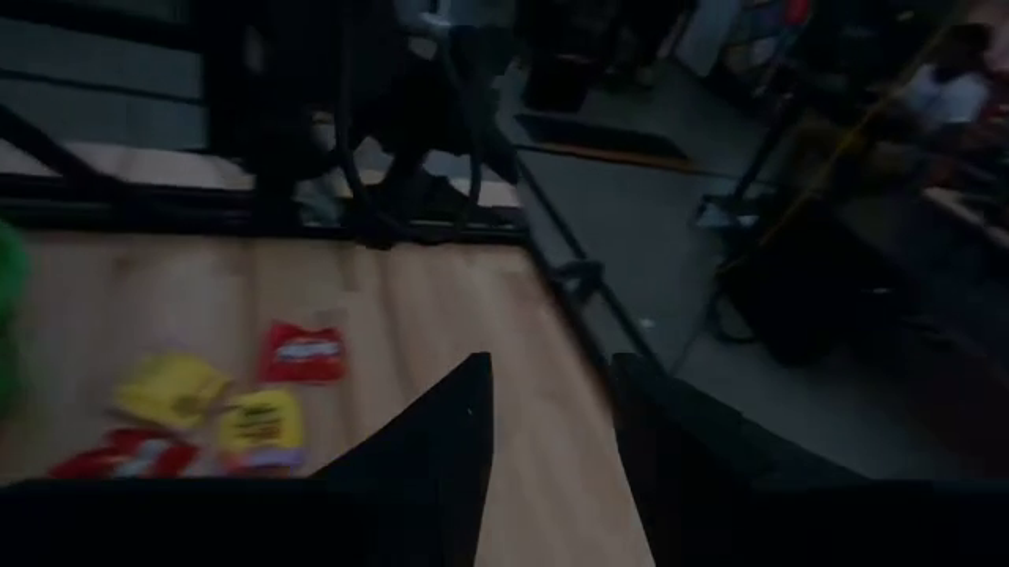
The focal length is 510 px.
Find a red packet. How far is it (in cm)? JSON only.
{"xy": [303, 353], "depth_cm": 52.0}
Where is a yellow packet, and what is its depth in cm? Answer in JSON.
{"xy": [174, 388], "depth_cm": 44.5}
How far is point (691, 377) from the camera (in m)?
2.082
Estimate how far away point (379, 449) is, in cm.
6.5
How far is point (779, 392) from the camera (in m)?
2.175
